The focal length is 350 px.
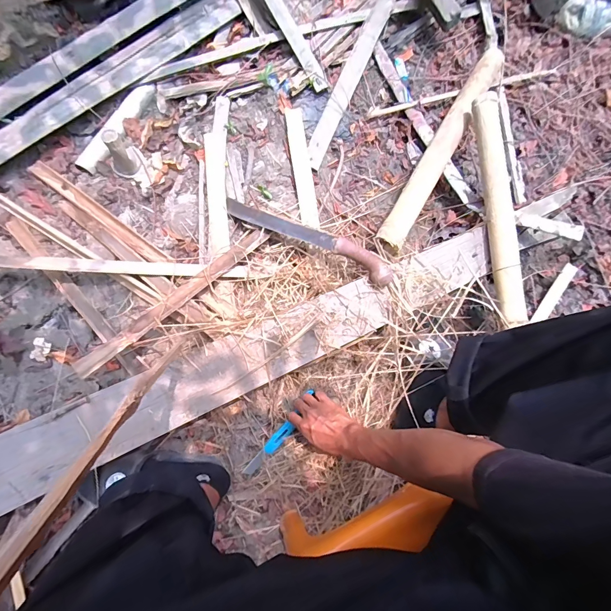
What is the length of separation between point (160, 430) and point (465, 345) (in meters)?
0.503

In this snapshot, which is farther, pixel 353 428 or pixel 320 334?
pixel 320 334

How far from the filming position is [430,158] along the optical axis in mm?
748

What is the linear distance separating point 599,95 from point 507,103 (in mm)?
255

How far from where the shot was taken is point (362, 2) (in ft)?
3.000

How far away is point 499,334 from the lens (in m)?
0.520

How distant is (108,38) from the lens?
0.838m

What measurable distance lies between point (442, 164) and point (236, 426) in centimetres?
70.5

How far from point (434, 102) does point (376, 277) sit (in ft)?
1.937

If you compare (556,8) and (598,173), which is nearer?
(598,173)

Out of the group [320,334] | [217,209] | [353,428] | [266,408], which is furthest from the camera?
[217,209]

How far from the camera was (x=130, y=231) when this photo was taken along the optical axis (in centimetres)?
75.5

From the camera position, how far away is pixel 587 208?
823 millimetres

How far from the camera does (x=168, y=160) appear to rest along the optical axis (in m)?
0.821

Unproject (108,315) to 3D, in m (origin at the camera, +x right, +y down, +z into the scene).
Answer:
(-0.413, 0.021, 0.727)

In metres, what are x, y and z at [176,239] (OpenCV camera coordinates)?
(-0.282, -0.144, 0.760)

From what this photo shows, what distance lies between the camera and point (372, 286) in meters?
0.648

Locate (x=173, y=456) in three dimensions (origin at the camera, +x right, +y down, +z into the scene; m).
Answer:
(-0.253, 0.290, 0.664)

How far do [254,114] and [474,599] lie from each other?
3.110 ft

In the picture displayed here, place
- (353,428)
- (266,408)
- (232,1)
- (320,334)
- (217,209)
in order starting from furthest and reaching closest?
(232,1)
(217,209)
(266,408)
(320,334)
(353,428)

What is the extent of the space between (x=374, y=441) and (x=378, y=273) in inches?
11.35

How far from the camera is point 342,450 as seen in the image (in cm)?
54.2

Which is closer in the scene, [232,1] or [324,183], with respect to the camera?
[324,183]
